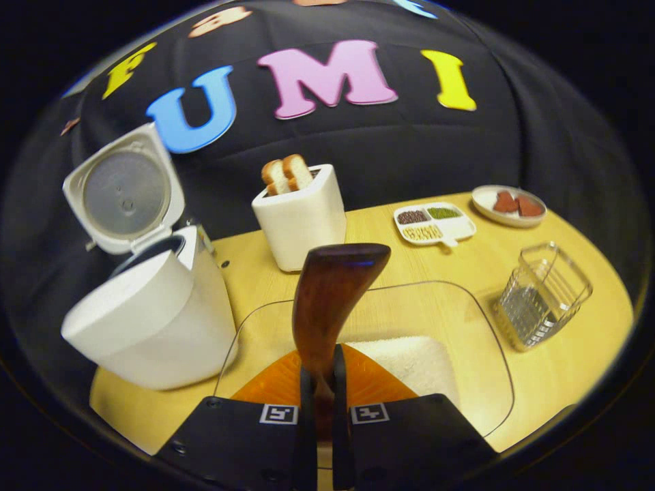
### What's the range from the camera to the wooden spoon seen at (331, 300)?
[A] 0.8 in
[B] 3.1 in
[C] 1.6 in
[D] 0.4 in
B

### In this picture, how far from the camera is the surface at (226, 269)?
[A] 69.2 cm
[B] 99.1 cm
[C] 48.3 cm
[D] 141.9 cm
C

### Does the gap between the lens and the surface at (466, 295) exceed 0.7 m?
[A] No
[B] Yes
A

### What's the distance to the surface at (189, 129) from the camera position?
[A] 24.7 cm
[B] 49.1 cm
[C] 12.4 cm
B

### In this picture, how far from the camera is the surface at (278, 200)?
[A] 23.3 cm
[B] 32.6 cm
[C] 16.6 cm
B

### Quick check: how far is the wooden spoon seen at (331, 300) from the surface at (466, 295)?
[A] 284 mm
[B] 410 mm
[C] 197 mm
A

